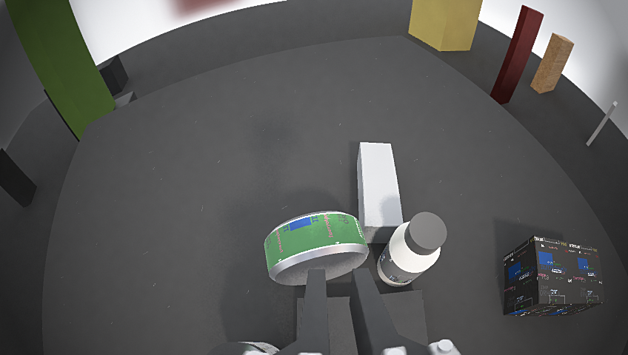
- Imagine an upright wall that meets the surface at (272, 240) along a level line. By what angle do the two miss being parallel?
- 42°
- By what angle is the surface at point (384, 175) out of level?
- 0°
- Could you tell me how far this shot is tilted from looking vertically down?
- 38°
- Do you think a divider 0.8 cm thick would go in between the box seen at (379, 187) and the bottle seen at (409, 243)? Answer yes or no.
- No
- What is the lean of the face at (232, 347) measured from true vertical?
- 32°
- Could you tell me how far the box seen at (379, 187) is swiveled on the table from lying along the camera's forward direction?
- 7°
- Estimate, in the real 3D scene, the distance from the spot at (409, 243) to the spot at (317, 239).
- 6.7 cm
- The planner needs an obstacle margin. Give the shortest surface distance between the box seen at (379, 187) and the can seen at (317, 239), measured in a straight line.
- 0.6 cm
